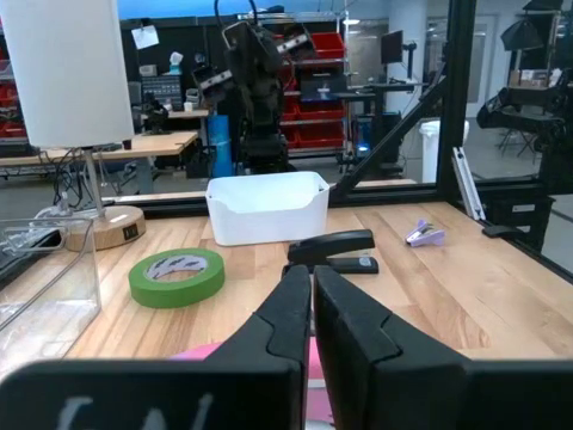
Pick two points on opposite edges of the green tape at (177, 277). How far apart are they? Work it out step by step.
Real span ~ 11.5 cm
Edge pixels: (129, 283), (224, 273)
Span in the image = sqrt((224 - 129)**2 + (283 - 273)**2) = 96 px
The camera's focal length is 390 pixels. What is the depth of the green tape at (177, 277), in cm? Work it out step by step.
Depth = focal length * real span / span in the image = 390 * 11.5 / 96 = 46.7 cm
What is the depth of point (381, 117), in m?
4.10
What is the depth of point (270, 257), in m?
0.57
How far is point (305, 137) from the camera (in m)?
4.58
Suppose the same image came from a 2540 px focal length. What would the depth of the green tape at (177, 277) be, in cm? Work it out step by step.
Depth = focal length * real span / span in the image = 2540 * 11.5 / 96 = 304.3 cm
